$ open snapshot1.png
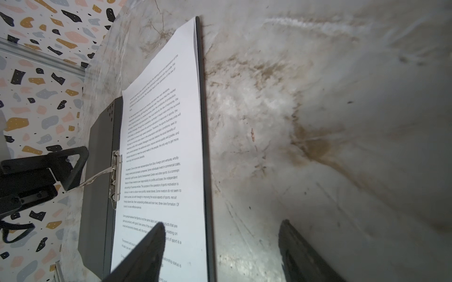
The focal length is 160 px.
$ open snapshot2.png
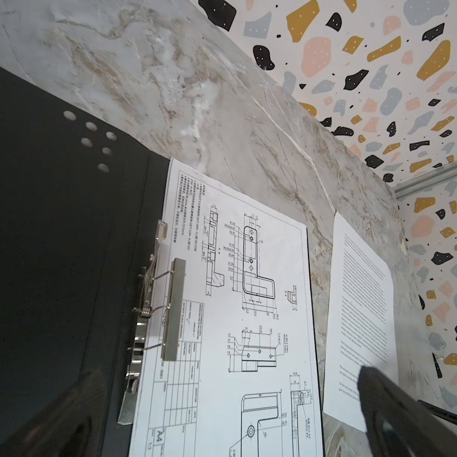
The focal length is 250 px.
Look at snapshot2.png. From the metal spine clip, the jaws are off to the right as seen in the photo.
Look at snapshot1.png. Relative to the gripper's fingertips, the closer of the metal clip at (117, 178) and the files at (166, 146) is the files.
